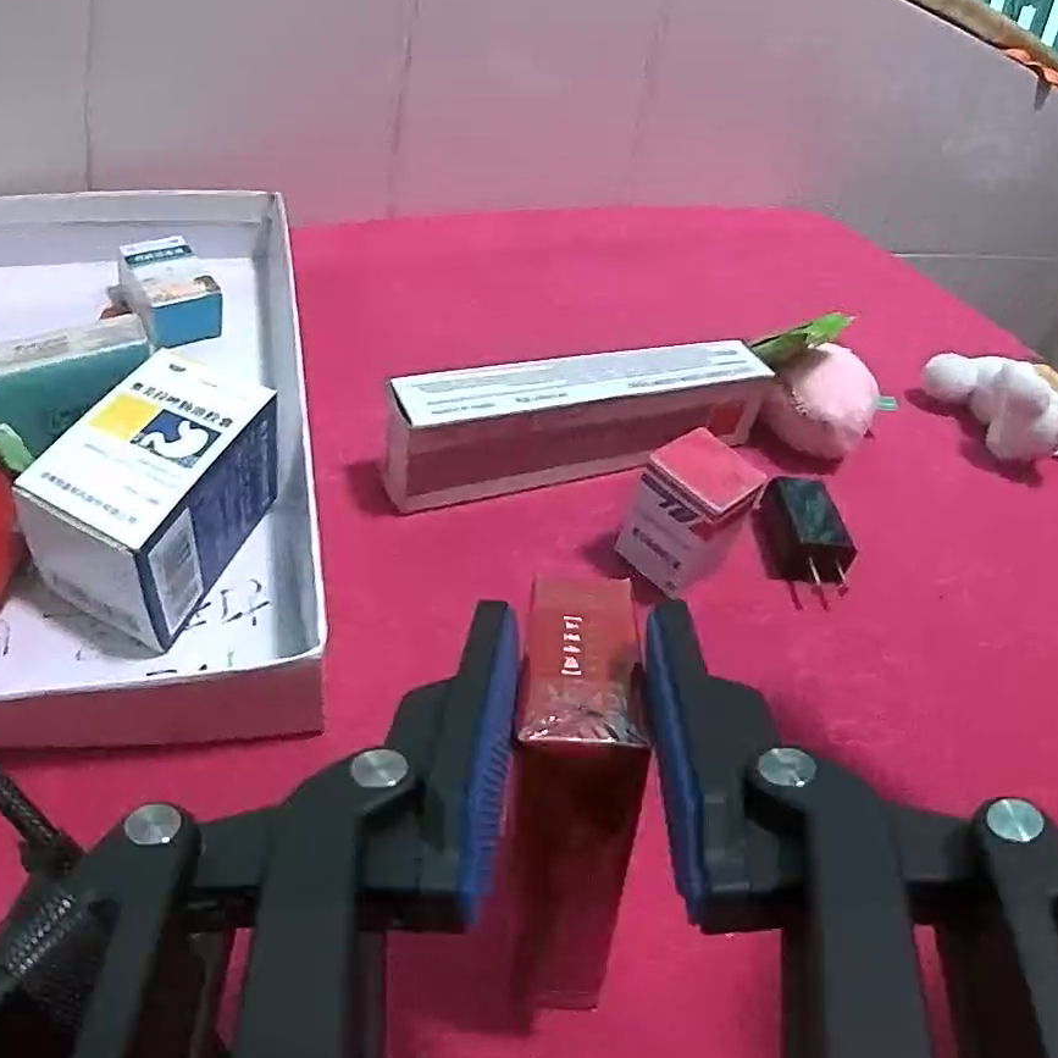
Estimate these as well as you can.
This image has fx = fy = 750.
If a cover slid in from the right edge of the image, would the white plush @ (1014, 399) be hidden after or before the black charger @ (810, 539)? Before
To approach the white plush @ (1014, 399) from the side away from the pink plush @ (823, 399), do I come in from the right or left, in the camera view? Right
